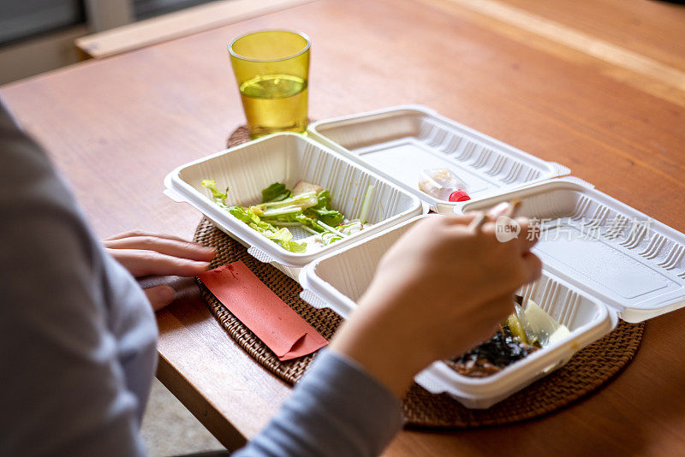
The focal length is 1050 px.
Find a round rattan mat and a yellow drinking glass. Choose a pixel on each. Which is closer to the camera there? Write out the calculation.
Round rattan mat: at (417, 397), depth ≈ 72.3 cm
Yellow drinking glass: at (272, 80), depth ≈ 95.0 cm
Compare the depths: 72.3 < 95.0
Closer to the camera: round rattan mat
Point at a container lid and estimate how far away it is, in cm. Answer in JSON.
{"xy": [431, 151], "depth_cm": 98.5}
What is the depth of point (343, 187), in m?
0.91
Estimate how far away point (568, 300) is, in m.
0.76
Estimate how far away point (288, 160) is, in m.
0.94
